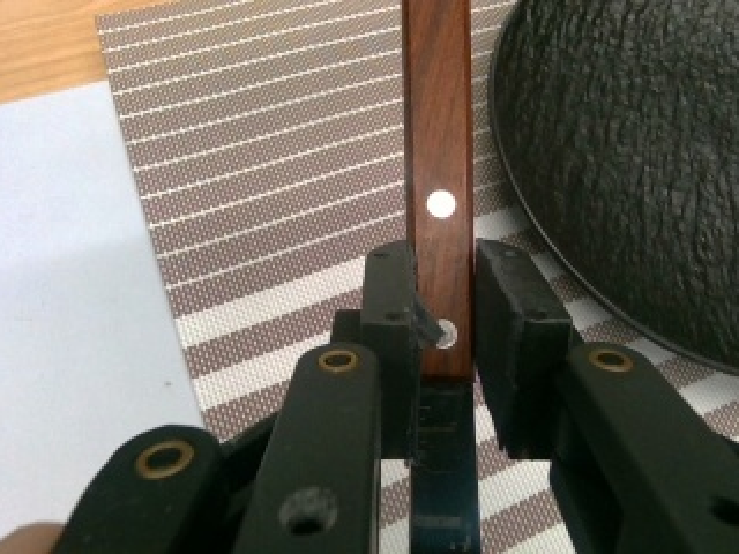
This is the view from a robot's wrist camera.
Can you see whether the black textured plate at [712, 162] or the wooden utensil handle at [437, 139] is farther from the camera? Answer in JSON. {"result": "black textured plate"}
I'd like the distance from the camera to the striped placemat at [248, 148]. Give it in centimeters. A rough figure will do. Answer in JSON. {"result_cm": 21}
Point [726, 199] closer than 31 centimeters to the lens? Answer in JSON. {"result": true}
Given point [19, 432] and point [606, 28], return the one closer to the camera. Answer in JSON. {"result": "point [19, 432]"}
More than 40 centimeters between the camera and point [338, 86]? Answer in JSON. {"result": false}
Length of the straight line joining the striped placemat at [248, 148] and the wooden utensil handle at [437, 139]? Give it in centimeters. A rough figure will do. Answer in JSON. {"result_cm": 13}
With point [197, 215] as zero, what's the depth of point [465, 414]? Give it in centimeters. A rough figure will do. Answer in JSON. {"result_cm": -10}
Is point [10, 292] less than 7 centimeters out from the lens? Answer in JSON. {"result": false}
